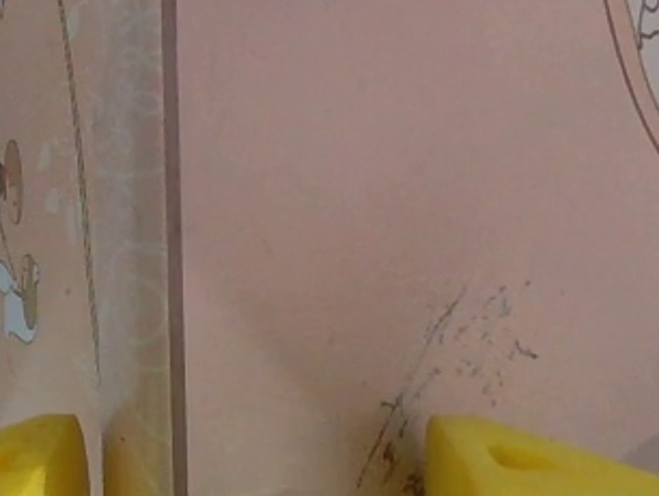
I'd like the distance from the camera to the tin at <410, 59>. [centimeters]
approx. 9.5 cm
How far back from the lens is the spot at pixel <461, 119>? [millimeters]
approx. 100 mm
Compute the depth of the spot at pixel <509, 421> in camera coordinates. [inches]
approx. 4.3 in
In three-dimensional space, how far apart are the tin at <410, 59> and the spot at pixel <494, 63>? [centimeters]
approx. 1.3 cm
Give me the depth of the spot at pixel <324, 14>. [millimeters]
approx. 88 mm
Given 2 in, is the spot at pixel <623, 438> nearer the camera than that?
no
